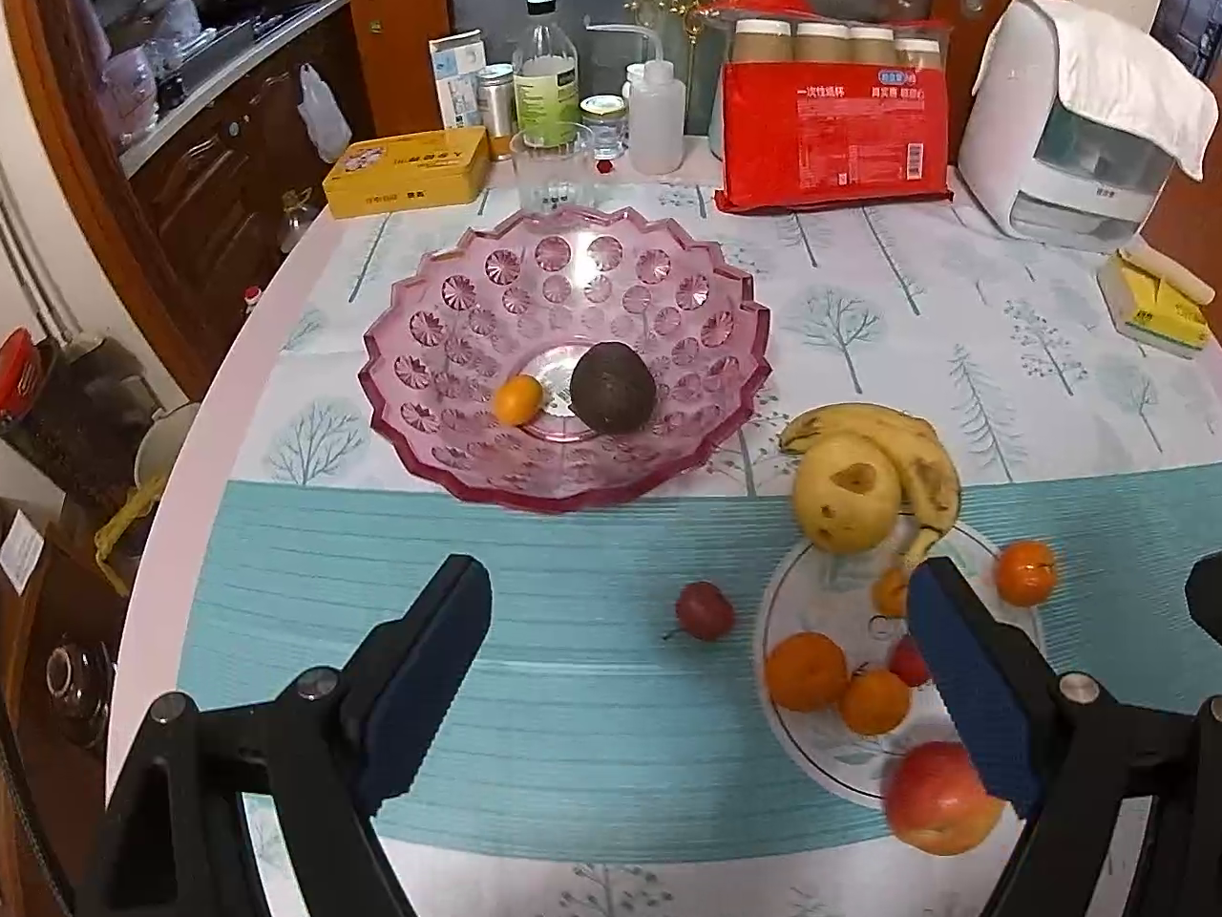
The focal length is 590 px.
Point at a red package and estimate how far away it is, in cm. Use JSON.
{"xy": [814, 136], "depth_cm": 53.4}
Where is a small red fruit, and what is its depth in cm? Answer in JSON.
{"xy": [703, 610], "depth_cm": 30.7}
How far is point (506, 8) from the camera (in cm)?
57.1
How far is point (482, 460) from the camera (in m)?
0.354
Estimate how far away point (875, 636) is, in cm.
33.1
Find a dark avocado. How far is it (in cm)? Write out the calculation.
Position in the image: (612, 391)
Edges: (613, 342), (613, 434)
Span in pixels = 434 - 342 = 92 px
True span ≈ 6.1 cm
Distance = focal length * true span / span in pixels = 590 * 6.1 / 92 = 39.1 cm
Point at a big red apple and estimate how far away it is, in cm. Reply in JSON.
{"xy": [941, 809], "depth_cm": 21.9}
